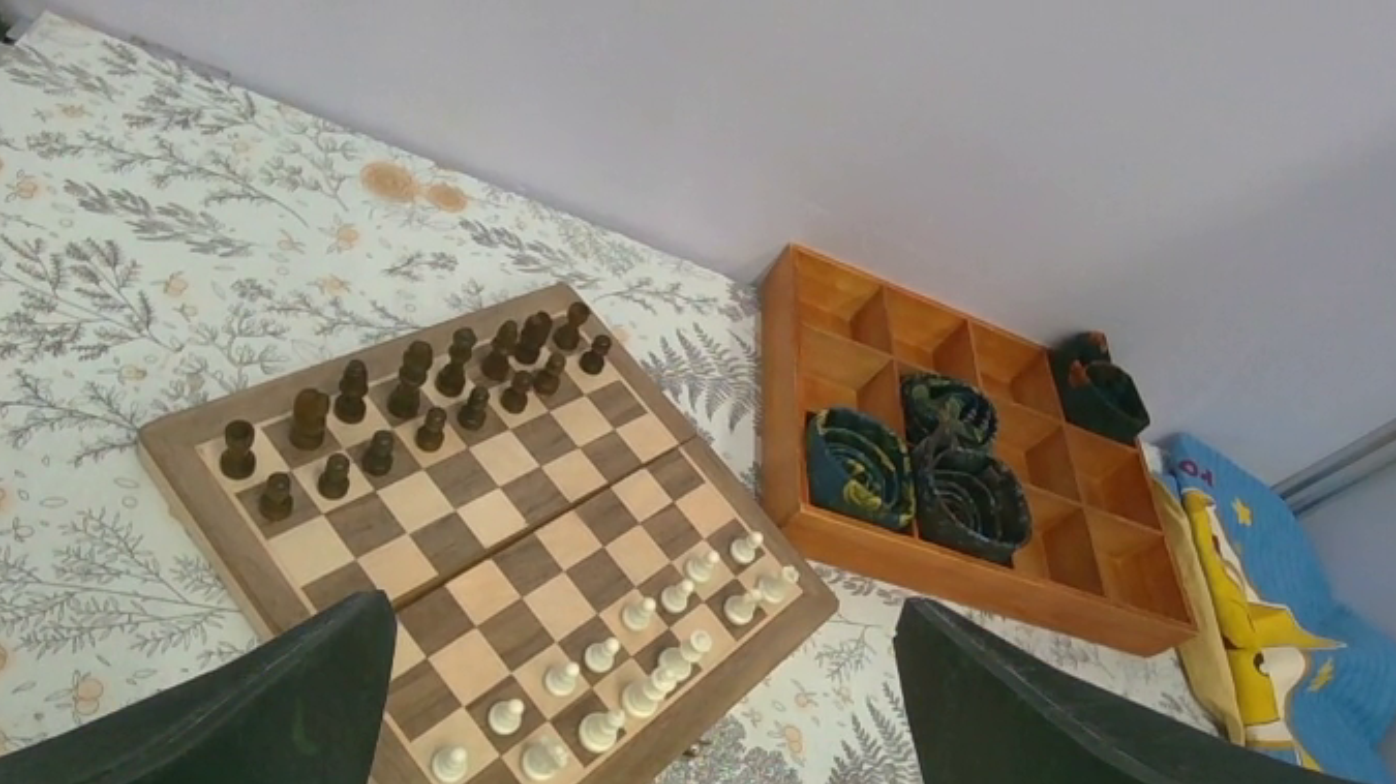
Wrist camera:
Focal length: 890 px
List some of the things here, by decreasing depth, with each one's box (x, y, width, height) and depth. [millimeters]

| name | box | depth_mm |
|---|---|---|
| wooden compartment box | [761, 244, 432, 412] | 655 |
| dark brown chess piece | [333, 360, 35, 64] | 478 |
| dark brown chess piece | [316, 453, 34, 48] | 452 |
| dark brown chess piece | [287, 389, 44, 62] | 448 |
| white chess piece | [579, 710, 48, 43] | 444 |
| dark brown chess piece | [219, 420, 37, 60] | 438 |
| dark brown chess piece | [259, 472, 35, 49] | 430 |
| white chess piece | [430, 747, 39, 37] | 408 |

